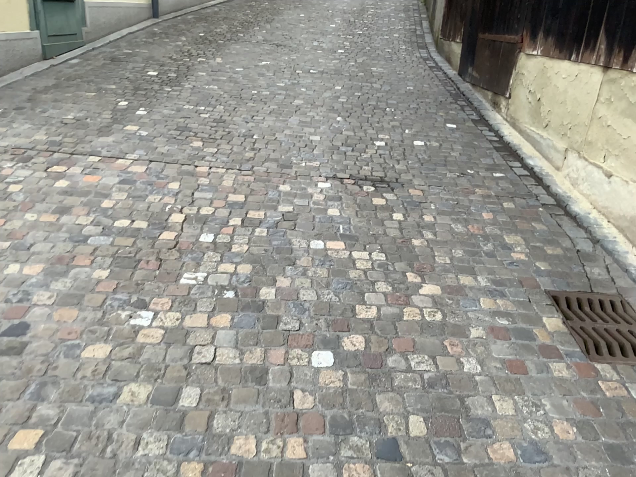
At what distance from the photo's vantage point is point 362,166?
12.7 feet

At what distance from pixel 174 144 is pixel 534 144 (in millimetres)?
3067

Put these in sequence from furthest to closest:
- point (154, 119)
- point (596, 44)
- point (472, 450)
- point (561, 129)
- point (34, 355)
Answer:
point (154, 119) → point (561, 129) → point (596, 44) → point (34, 355) → point (472, 450)

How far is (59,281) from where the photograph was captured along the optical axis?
2.41 m

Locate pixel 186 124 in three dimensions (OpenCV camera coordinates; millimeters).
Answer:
(-1056, -957, 4406)

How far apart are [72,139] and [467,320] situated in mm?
3176

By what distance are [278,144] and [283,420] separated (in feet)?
8.76

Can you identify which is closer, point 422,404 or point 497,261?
point 422,404

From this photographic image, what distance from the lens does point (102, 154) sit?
3695mm

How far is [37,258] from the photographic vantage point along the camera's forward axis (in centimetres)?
257

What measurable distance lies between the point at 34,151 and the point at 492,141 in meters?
3.71

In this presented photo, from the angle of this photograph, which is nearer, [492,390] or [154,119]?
[492,390]

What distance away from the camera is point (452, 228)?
312 cm

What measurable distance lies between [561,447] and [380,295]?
978mm

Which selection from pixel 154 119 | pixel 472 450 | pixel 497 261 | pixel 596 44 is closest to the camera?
pixel 472 450

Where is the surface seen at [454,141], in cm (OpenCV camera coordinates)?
(124, -85, 459)

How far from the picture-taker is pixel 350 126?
461cm

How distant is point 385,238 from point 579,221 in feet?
4.51

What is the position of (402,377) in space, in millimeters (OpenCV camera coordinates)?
(343, 530, 2014)

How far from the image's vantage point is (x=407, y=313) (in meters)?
2.38

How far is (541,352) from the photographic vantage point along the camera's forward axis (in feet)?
7.20

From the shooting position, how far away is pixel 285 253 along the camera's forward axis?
275cm
